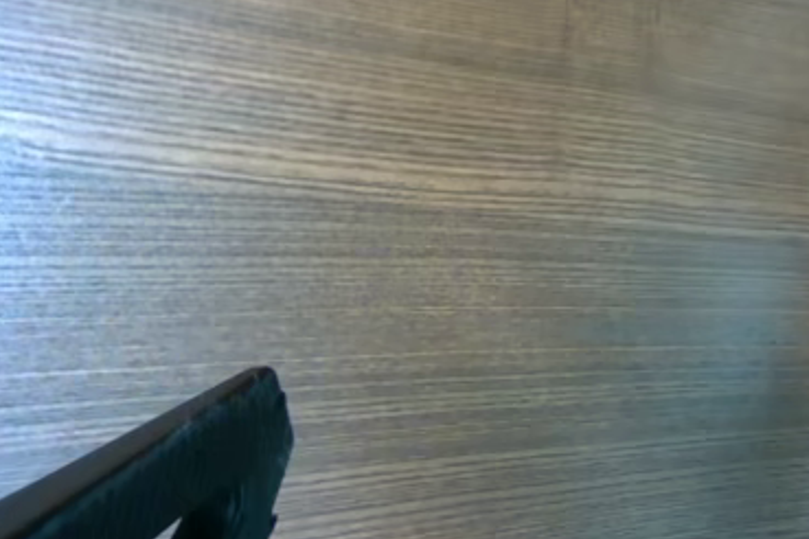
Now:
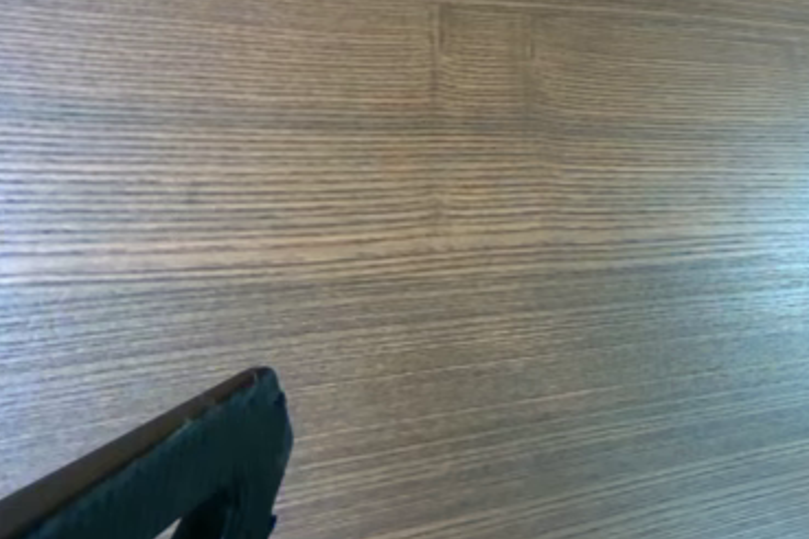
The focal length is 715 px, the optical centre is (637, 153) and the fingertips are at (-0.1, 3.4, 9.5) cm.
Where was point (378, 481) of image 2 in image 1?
[481, 404]
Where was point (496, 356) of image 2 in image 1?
[597, 302]
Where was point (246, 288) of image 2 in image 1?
[381, 206]
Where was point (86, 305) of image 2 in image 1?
[242, 202]
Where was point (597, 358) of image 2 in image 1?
[686, 317]
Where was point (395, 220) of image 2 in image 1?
[519, 160]
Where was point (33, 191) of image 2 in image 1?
[206, 90]
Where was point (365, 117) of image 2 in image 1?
[500, 59]
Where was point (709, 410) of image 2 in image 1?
[782, 382]
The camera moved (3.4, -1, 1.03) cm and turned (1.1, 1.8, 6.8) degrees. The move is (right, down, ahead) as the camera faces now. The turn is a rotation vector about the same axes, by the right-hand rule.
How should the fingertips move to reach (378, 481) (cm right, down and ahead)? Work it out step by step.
In image 1: (481, 404)
Lens distortion: small
Corrected for the turn = (481, 404) rotated by (-1.1, -1.8, -6.8) degrees = (488, 440)
Shift in x = 488 − 378 = 110 px
Pixels from centre = 488 − 637 = -149 px
Depth = (focal length × move right − pixels from centre × move ahead) / shift = (715 × 3.4 − (-149) × 1.03) / 110 = (2431 − (-153.47)) / 110 = 2584.47 / 110 = 23.5 cm
Right of the camera = (x − centre x) × depth / focal length = (378 − 637) × 23.5 / 715 = -8.5 cm
Down from the camera = (y − centre y) × depth / focal length = (481 − 153) × 23.5 / 715 = 10.8 cm
Offset = (right, down, depth) − fingertips = (-8.5, 10.8, 23.5) − (-0.1, 3.4, 9.5) = (-8.4, 7.4, 14.0) cm
Between the fingers? no
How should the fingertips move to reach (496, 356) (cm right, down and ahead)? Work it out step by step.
In image 1: (597, 302)
Lens distortion: small
Corrected for the turn = (597, 302) rotated by (-1.1, -1.8, -6.8) degrees = (593, 322)
Shift in x = 593 − 496 = 97 px
Pixels from centre = 593 − 637 = -44 px
Depth = (focal length × move right − pixels from centre × move ahead) / shift = (715 × 3.4 − (-44) × 1.03) / 97 = (2431 − (-45.32)) / 97 = 2476.32 / 97 = 25.5 cm
Right of the camera = (x − centre x) × depth / focal length = (496 − 637) × 25.5 / 715 = -5.0 cm
Down from the camera = (y − centre y) × depth / focal length = (356 − 153) × 25.5 / 715 = 7.2 cm
Offset = (right, down, depth) − fingertips = (-5.0, 7.2, 25.5) − (-0.1, 3.4, 9.5) = (-4.9, 3.8, 16.0) cm
Between the fingers? no
